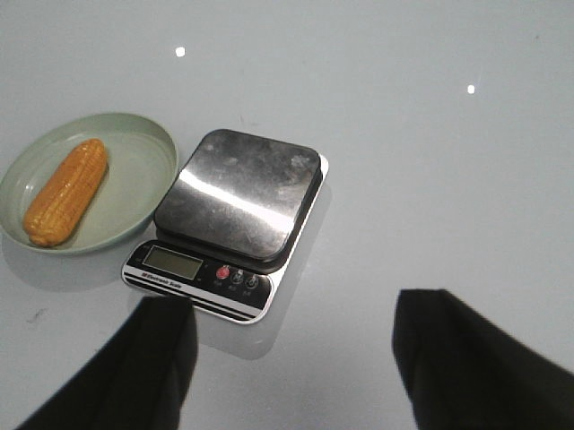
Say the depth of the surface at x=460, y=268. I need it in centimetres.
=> About 41.0 centimetres.
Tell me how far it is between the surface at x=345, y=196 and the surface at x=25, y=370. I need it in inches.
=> About 13.4 inches.
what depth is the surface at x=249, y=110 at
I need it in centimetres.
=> About 56.9 centimetres.
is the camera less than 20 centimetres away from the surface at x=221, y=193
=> Nope.
